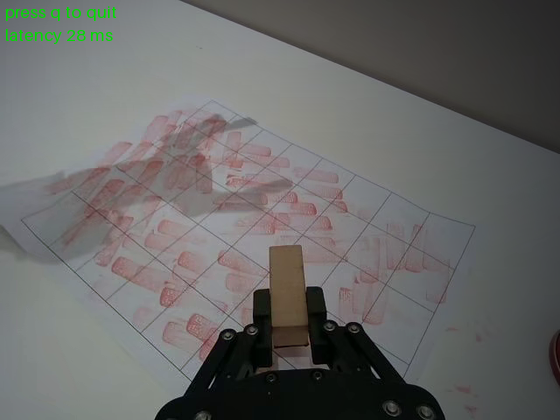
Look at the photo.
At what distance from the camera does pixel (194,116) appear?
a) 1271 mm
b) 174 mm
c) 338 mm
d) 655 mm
c) 338 mm
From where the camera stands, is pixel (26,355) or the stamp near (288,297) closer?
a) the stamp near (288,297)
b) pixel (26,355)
a) the stamp near (288,297)
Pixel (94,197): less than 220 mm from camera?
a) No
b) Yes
a) No
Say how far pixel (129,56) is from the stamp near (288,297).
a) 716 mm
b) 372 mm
b) 372 mm
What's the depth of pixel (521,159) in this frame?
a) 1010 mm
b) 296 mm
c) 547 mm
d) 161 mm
b) 296 mm
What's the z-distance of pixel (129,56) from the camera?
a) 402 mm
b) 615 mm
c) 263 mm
a) 402 mm
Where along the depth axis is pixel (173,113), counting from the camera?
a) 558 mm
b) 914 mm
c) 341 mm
c) 341 mm
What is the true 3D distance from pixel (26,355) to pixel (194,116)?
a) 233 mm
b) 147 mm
a) 233 mm
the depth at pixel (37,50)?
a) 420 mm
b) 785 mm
a) 420 mm
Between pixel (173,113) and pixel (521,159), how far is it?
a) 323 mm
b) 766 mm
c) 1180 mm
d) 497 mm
a) 323 mm
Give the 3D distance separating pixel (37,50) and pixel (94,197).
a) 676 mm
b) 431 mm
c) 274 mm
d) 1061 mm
c) 274 mm
